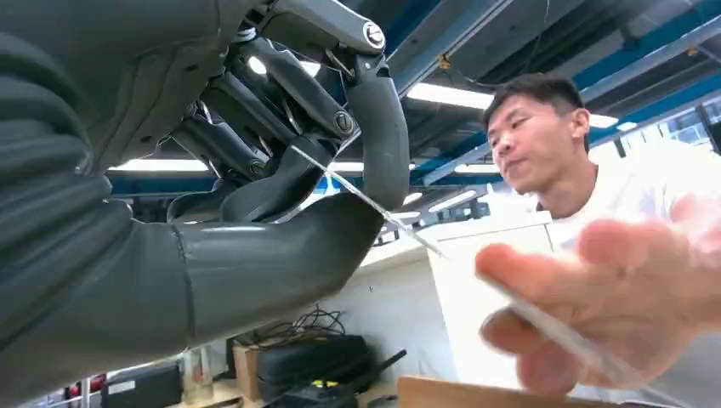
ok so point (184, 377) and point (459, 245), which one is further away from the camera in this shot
point (184, 377)
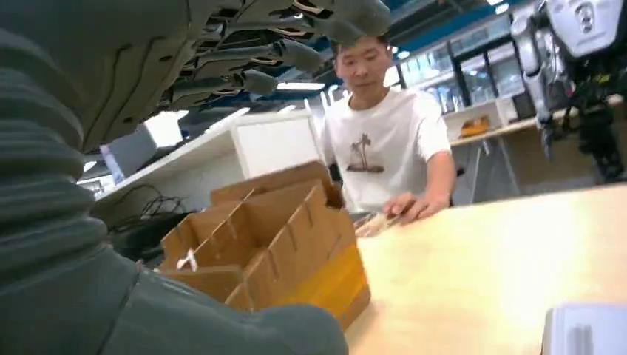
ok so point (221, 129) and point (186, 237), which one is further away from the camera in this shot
point (221, 129)
